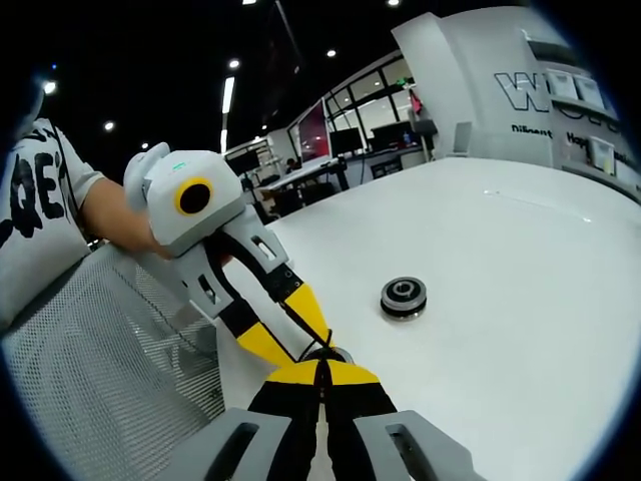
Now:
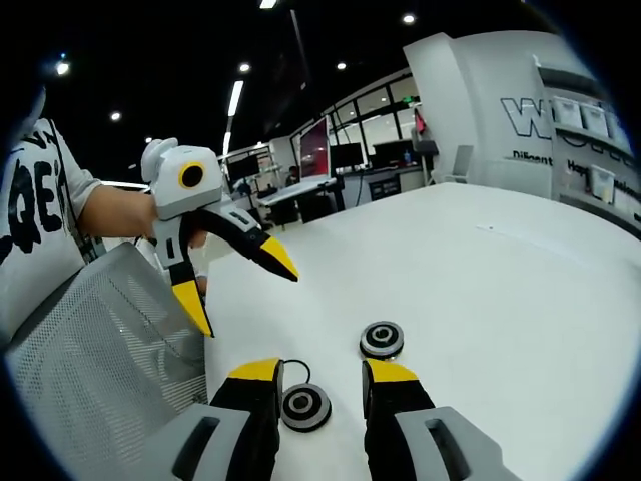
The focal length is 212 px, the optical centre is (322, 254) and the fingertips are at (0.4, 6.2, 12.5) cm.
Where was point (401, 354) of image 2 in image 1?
[425, 308]
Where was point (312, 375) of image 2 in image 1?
[334, 336]
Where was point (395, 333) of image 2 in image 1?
[417, 287]
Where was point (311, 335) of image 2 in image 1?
[329, 300]
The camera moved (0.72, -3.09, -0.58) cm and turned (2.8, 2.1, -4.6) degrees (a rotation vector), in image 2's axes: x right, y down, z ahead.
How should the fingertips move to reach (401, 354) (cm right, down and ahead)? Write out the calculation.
Same point in image 1: (425, 308)
Lens distortion: too large to triangulate
Depth ≈ 17.9 cm
Right of the camera ≈ 7.6 cm
Down from the camera ≈ 9.7 cm
From the fingertips = (right, down, depth) − fingertips = (7.6, 9.7, 17.9) − (0.4, 6.2, 12.5) = (7.2, 3.5, 5.4) cm
If I closed now, would that point be between the fingertips? no
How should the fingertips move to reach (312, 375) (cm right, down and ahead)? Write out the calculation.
Same point in image 1: (334, 336)
Lens distortion: too large to triangulate
Depth ≈ 18.0 cm
Right of the camera ≈ -0.9 cm
Down from the camera ≈ 11.6 cm
From the fingertips = (right, down, depth) − fingertips = (-0.9, 11.6, 18.0) − (0.4, 6.2, 12.5) = (-1.3, 5.4, 5.5) cm
If I closed now, would that point be between the fingertips? no
